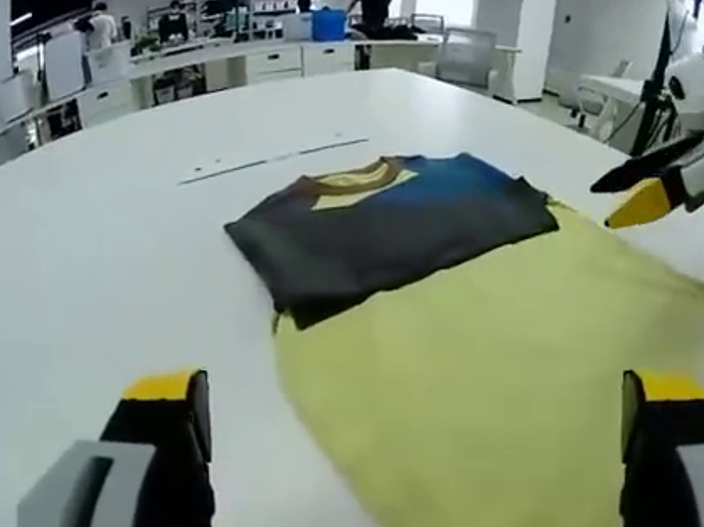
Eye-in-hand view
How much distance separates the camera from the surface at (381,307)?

roughly 26.4 centimeters

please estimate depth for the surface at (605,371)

roughly 20.0 centimeters

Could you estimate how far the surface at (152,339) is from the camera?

roughly 24.5 centimeters

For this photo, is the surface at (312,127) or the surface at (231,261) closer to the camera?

the surface at (231,261)

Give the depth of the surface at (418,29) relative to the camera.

roughly 341.2 centimeters

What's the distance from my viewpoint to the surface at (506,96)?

roughly 334.1 centimeters

